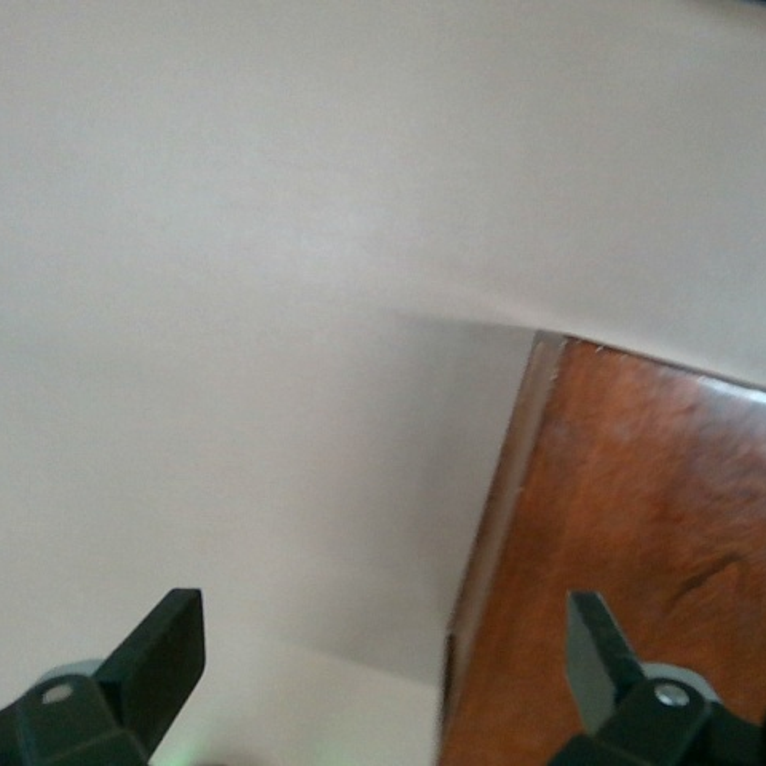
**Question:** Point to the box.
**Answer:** <675, 559>

